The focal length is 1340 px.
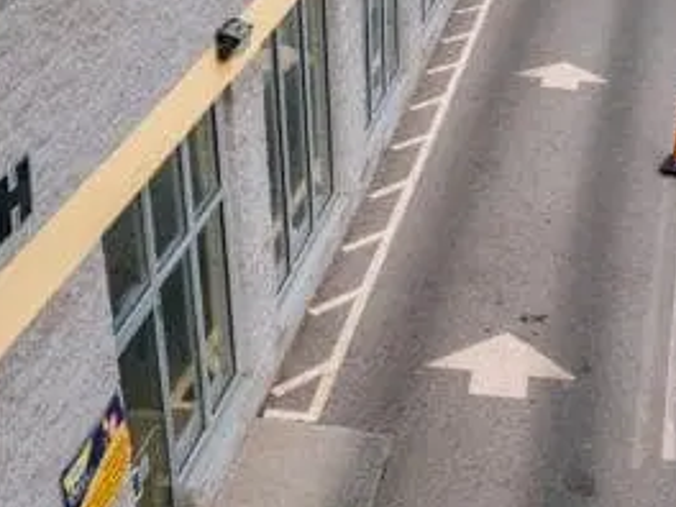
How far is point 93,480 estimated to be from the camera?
9.02m

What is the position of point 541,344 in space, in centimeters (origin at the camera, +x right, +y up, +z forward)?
(215, -96, 1406)

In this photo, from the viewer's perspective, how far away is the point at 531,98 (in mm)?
19875

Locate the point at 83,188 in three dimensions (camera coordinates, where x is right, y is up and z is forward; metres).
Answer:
(-1.55, 0.40, 8.45)

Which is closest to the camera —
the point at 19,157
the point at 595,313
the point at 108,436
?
the point at 19,157

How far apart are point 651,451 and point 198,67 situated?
5.56 m

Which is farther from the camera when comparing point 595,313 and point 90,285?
point 595,313

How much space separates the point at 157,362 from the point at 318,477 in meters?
2.17

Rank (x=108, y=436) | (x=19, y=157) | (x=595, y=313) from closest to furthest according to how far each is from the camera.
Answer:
(x=19, y=157) < (x=108, y=436) < (x=595, y=313)

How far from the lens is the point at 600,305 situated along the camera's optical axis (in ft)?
48.2

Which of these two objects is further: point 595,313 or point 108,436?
point 595,313

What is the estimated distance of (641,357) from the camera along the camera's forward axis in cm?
1379

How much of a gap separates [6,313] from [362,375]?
6.66m

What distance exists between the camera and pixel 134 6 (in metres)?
8.99

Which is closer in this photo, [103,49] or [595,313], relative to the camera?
[103,49]

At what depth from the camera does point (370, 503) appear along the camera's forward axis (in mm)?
11825

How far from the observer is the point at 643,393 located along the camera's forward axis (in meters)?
13.2

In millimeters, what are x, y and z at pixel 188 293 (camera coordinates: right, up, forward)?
(-1230, -331, 11362)

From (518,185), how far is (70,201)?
9.90 meters

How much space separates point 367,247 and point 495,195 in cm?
203

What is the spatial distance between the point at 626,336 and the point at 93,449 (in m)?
6.93

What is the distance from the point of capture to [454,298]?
15.0 metres

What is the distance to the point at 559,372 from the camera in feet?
44.6
